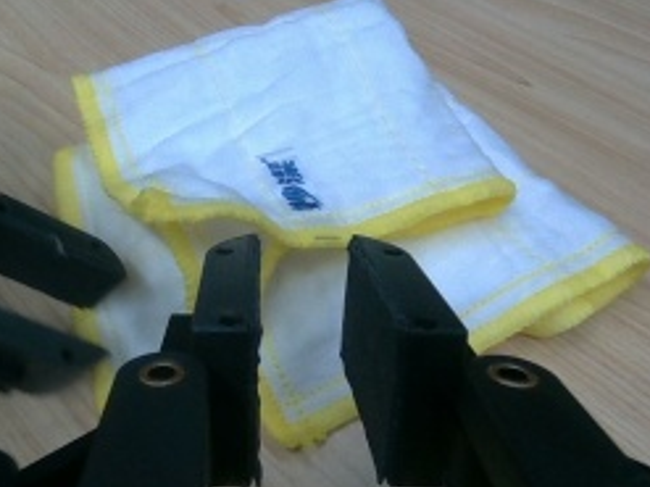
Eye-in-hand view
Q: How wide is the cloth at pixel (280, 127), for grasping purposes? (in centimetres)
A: 10.9 centimetres
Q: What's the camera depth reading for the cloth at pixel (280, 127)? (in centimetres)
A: 18.5 centimetres
